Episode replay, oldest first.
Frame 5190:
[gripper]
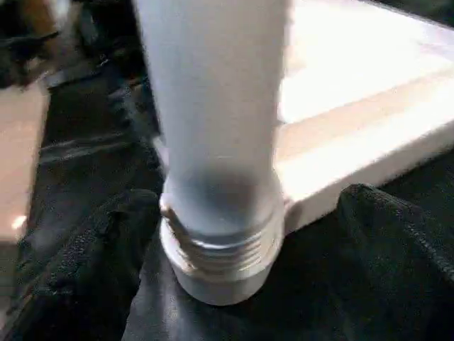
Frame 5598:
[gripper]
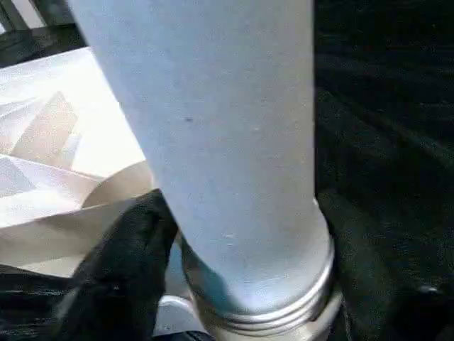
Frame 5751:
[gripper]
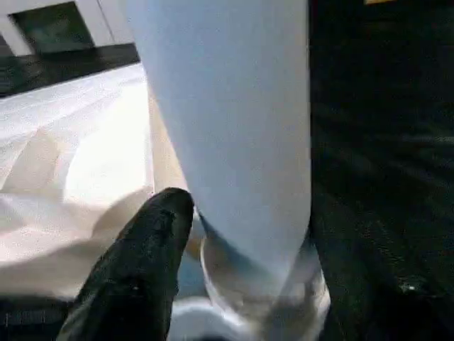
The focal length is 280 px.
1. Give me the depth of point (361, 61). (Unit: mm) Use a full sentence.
As far as I can tell, point (361, 61) is 346 millimeters from the camera.
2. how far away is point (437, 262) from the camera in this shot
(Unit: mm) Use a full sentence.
The estimated depth of point (437, 262) from the camera is 149 millimeters.
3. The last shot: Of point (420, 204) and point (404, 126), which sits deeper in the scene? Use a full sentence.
Seen from the camera, of point (420, 204) and point (404, 126) the further one is point (404, 126).
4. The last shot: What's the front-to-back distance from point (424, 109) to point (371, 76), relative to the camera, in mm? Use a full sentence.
Point (371, 76) is more remote from the camera than point (424, 109) by 63 millimeters.
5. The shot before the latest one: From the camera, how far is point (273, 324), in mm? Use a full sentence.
Along the camera's viewing axis, point (273, 324) is 81 millimeters out.
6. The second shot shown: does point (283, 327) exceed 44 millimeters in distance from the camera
yes
